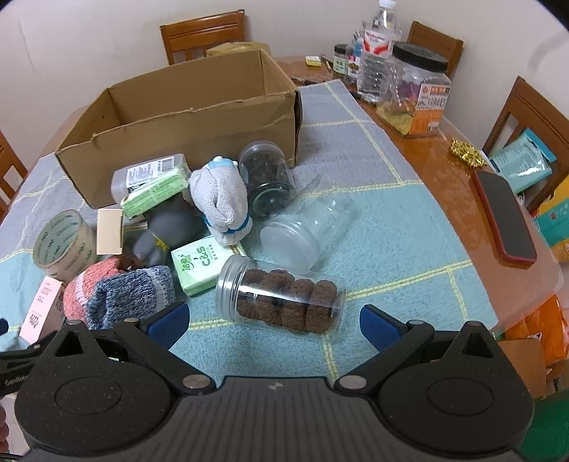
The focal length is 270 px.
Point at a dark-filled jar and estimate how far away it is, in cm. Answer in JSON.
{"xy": [267, 178], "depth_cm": 25.1}
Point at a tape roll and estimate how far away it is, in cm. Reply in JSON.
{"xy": [64, 242], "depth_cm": 26.5}
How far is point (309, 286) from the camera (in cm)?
19.5
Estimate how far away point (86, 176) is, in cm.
25.4
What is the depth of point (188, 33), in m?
0.84
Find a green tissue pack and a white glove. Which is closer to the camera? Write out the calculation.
Green tissue pack: pixel (199, 265), depth ~ 22.4 cm
White glove: pixel (222, 195), depth ~ 19.5 cm
Depths: 19.5 < 22.4
Closer: white glove
